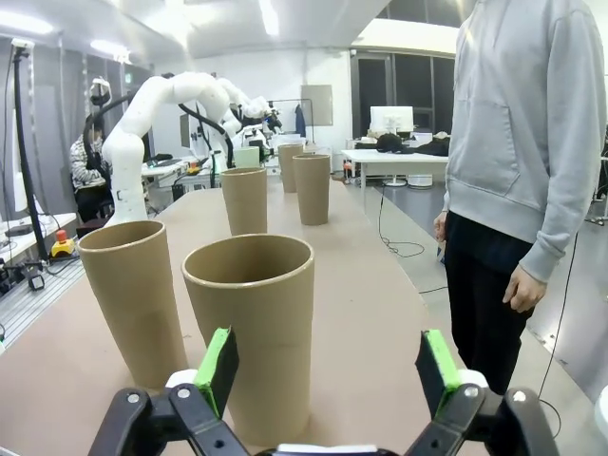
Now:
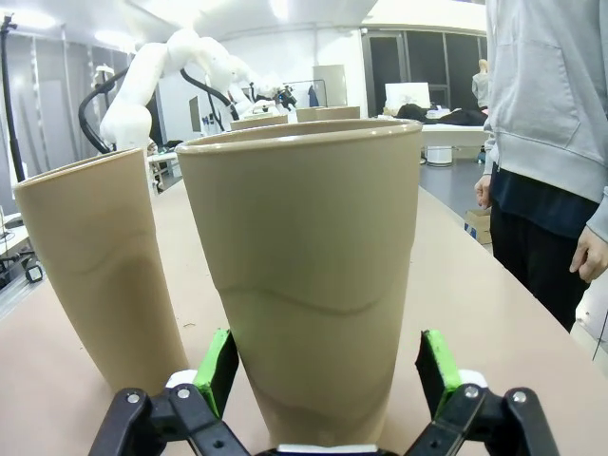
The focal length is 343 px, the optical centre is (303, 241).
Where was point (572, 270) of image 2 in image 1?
[504, 301]
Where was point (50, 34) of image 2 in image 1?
[48, 40]
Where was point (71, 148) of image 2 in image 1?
[61, 153]
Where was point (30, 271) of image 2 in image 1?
[34, 280]
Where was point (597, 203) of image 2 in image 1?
[530, 244]
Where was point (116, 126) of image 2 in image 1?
[113, 150]
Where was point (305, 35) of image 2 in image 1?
[295, 54]
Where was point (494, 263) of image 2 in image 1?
[414, 298]
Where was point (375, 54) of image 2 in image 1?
[363, 76]
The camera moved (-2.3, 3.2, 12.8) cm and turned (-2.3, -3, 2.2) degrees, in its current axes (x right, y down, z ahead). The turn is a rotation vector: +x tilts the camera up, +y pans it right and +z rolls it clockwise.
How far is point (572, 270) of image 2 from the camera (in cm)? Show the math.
Match in image 1: (504, 301)
Lens distortion: too large to triangulate
Depth: about 48.9 cm
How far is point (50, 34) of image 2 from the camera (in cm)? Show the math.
Match in image 1: (48, 40)
Lens distortion: too large to triangulate
Depth: about 276.9 cm
